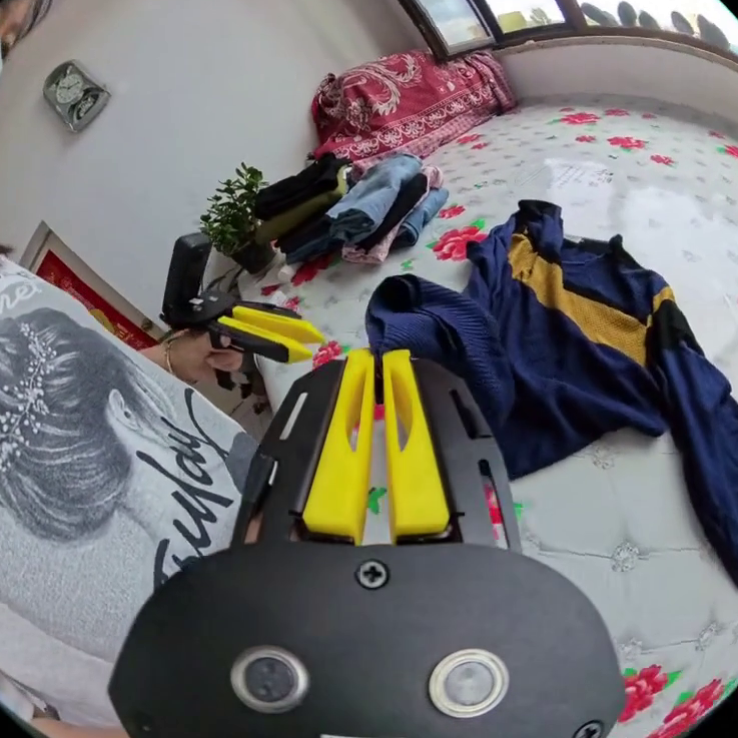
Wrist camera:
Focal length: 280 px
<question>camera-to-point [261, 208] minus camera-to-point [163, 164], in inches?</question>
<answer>about -7.3 in</answer>
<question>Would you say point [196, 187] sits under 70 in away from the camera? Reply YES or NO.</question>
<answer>YES</answer>
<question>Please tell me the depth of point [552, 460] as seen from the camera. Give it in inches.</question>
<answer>about 10.2 in</answer>
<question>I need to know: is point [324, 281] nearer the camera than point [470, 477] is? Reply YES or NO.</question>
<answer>NO</answer>
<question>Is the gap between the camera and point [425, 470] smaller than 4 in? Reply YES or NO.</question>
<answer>YES</answer>
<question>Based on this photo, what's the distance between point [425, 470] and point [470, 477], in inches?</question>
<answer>about 0.5 in</answer>
